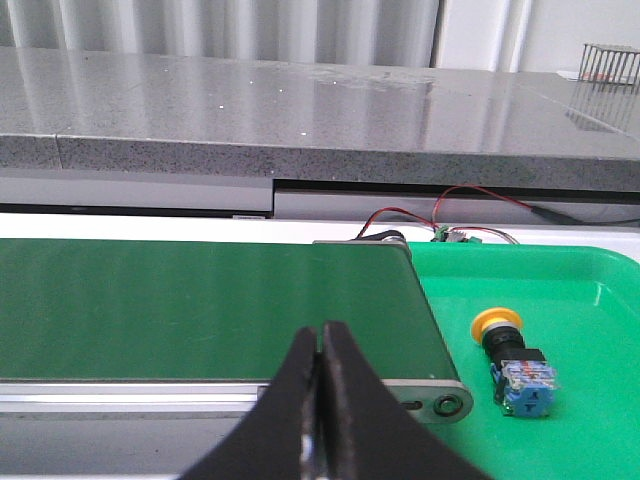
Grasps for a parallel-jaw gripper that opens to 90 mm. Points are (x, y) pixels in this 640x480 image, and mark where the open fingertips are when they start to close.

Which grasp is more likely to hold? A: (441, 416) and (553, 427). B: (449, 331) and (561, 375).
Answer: B

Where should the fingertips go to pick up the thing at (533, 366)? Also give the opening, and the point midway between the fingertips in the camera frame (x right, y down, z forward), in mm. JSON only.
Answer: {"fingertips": [[456, 373], [575, 386]], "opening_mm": 82, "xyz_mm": [141, 108, 352]}

